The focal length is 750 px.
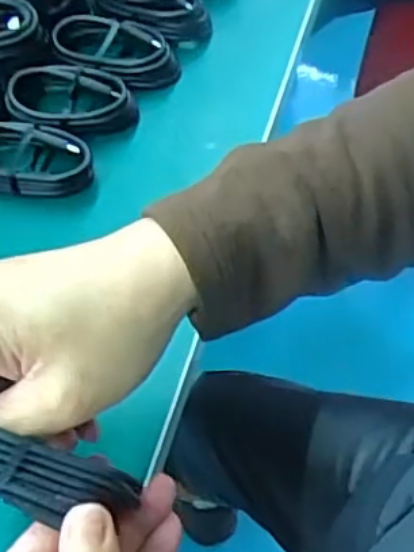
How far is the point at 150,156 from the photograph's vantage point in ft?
1.44

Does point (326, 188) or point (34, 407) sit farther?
point (326, 188)

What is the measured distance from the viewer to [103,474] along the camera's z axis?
0.861 feet

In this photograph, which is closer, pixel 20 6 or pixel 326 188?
pixel 326 188

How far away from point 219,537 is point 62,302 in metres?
0.81

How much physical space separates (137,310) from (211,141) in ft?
0.68

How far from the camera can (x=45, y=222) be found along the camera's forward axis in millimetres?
430

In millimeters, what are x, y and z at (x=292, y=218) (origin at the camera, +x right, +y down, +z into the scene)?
(31, -20, 277)

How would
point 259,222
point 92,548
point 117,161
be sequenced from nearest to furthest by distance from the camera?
1. point 92,548
2. point 259,222
3. point 117,161

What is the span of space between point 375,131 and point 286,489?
0.36m

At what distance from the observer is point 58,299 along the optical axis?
0.828ft

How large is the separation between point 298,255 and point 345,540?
225 millimetres

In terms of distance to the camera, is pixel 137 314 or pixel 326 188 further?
pixel 326 188

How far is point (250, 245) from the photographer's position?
27.5cm

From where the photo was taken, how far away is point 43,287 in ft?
0.84

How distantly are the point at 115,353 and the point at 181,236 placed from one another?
48 mm

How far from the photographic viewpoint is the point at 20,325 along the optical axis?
24.9cm

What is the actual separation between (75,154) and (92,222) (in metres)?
0.04

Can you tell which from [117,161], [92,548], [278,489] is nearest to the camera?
[92,548]

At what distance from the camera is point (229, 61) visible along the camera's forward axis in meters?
0.49

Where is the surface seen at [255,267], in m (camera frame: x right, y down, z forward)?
(0.018, -0.003, 0.282)

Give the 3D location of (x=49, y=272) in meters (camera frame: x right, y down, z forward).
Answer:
(-0.053, -0.001, 0.261)

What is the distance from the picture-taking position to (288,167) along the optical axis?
11.16 inches
